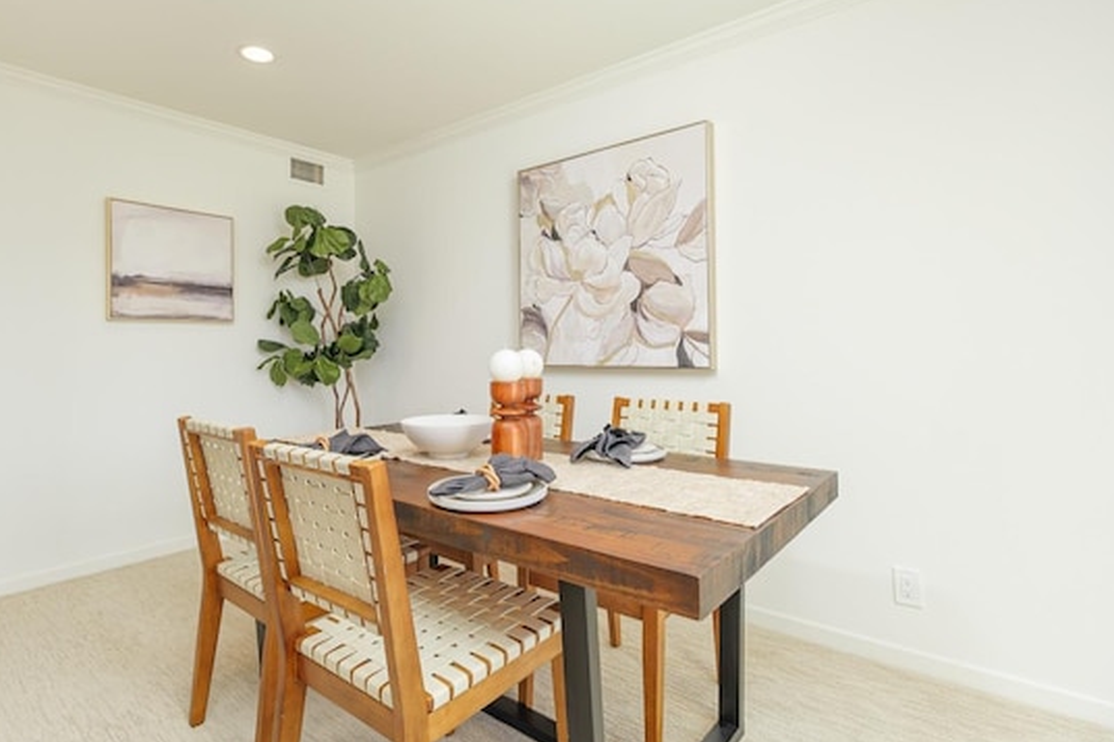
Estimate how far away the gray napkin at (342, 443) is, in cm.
181.6
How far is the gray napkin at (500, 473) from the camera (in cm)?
137.9
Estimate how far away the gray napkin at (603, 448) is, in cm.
176.9
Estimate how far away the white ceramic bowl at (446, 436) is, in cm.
179.3
